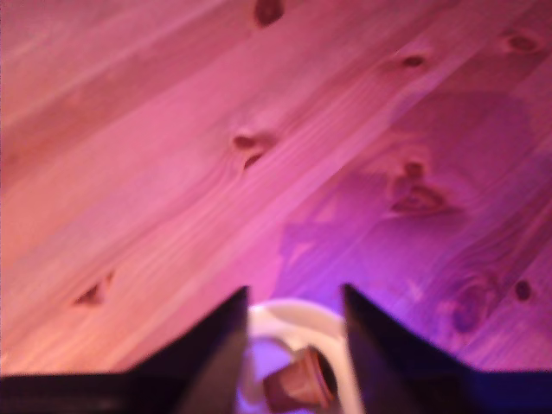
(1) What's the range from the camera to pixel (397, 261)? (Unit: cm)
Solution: 26.9 centimeters.
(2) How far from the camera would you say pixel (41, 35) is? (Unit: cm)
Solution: 34.2 centimeters.
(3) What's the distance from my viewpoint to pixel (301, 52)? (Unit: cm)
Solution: 35.0 centimeters.
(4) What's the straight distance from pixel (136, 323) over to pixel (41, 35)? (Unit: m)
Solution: 0.270 meters.
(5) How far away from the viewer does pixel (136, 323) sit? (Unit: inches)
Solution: 9.5 inches.
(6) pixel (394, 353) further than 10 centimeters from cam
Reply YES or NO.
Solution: NO.
